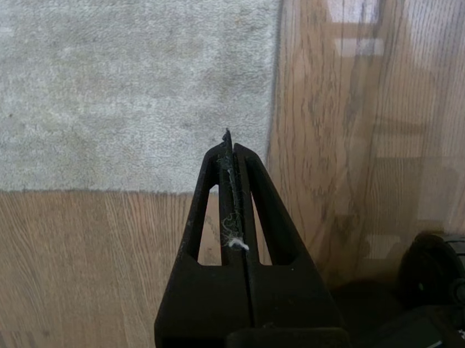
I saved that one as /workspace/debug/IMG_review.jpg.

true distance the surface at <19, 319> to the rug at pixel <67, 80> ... 17.8 inches
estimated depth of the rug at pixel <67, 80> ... 16.7 inches
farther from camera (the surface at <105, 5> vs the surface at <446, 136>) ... the surface at <446, 136>
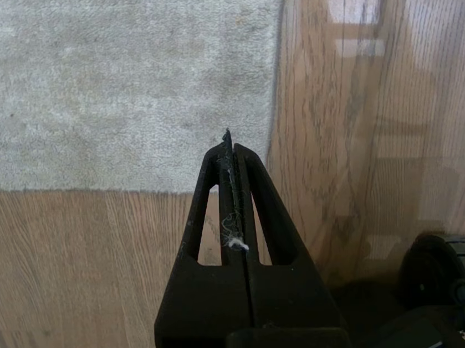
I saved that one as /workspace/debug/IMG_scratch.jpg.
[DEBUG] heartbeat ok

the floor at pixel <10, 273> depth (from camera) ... 22.0 inches
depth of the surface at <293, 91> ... 18.2 inches
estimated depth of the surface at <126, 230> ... 20.8 inches
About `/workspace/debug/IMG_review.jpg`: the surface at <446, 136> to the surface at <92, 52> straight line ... 18.5 inches
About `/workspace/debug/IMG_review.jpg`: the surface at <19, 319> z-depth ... 23.7 inches
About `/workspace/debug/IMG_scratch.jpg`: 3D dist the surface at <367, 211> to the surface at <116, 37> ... 16.4 inches
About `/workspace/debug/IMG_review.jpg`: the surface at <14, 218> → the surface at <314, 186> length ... 17.6 inches
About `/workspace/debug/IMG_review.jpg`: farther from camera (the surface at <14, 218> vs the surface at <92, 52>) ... the surface at <14, 218>
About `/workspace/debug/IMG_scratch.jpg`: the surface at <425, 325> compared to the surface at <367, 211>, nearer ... the surface at <425, 325>
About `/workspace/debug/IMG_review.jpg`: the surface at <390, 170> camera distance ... 20.3 inches
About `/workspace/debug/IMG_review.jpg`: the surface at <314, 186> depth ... 20.4 inches
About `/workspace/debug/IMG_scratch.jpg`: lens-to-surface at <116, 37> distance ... 16.1 inches
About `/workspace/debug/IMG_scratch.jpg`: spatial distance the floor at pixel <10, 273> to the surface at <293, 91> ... 20.8 inches
